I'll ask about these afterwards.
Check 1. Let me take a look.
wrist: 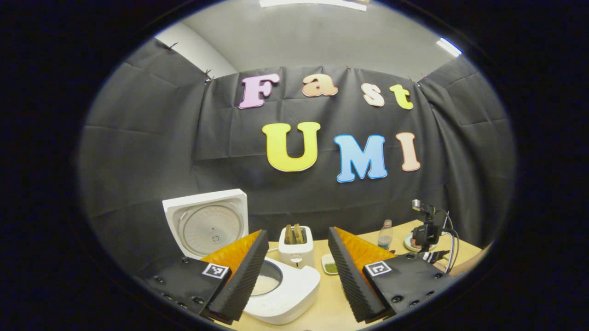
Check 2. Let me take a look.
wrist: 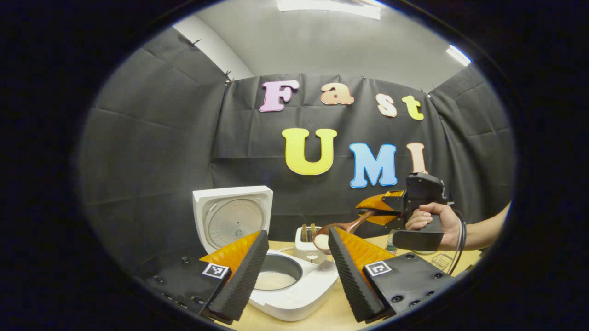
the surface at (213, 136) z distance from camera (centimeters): 93.4
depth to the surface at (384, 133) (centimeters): 87.3
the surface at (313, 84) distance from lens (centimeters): 96.8
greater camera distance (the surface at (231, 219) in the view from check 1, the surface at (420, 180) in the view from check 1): surface at (420, 180) in the view from check 1
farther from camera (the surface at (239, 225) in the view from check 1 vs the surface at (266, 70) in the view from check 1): surface at (266, 70) in the view from check 1
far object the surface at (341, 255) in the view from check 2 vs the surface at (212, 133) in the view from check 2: surface at (212, 133) in the view from check 2
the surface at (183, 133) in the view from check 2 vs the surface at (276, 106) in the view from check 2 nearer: surface at (183, 133) in the view from check 2
